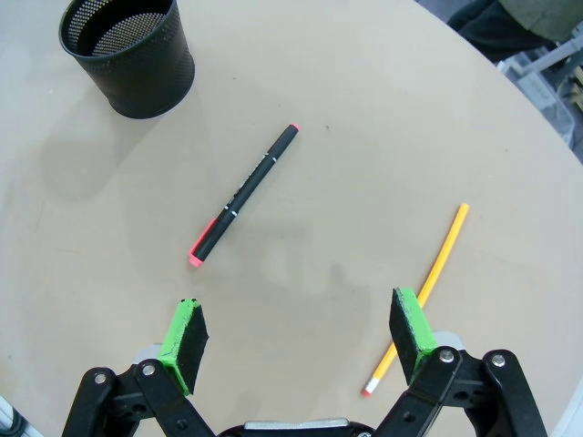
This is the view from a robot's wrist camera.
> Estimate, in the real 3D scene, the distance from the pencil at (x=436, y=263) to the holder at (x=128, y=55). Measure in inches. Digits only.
10.7
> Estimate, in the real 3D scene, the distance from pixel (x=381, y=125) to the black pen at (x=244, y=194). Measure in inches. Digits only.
5.1
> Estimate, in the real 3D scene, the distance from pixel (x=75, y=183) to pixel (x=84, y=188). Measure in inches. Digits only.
0.4
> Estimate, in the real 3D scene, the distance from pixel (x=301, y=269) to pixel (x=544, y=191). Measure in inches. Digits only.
11.2
